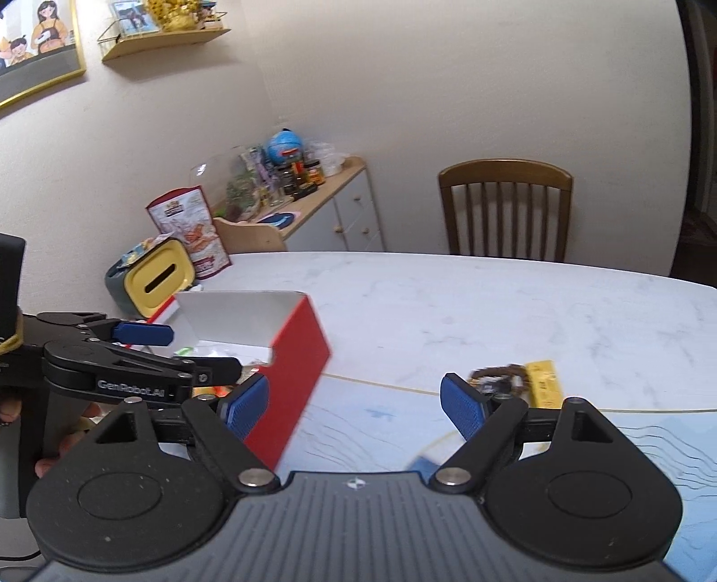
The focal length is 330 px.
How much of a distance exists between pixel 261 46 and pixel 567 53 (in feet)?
3.635

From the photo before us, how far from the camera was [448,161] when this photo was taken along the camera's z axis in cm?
108.2

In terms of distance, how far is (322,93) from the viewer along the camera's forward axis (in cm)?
107.8

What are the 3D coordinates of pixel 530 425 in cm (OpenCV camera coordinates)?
(4.9, 3.6, 8.0)

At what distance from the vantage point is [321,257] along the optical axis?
0.718m

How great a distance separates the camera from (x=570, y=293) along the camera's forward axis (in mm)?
445

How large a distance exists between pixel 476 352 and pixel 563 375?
0.119 metres

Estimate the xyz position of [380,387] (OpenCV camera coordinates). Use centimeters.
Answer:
(3.1, 11.1, 40.6)

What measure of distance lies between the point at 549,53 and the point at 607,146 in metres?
0.362

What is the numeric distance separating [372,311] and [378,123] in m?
0.860

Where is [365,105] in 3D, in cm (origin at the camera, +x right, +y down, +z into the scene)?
(3.6, -69.2, 105.8)

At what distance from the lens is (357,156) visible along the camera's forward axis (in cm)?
119.9

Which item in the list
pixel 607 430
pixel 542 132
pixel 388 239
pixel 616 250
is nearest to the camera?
pixel 607 430

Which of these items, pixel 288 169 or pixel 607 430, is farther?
pixel 288 169

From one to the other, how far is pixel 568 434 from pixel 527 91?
3.734 feet

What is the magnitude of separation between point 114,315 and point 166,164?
0.450 meters

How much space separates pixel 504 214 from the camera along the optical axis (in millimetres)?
1046

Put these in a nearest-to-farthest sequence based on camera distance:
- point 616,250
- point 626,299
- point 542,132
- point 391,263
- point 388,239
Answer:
1. point 626,299
2. point 391,263
3. point 542,132
4. point 616,250
5. point 388,239

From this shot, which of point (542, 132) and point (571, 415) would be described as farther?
point (542, 132)

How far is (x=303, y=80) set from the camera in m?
1.064

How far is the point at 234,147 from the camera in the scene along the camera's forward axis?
1019 millimetres

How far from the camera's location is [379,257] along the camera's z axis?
66.0cm
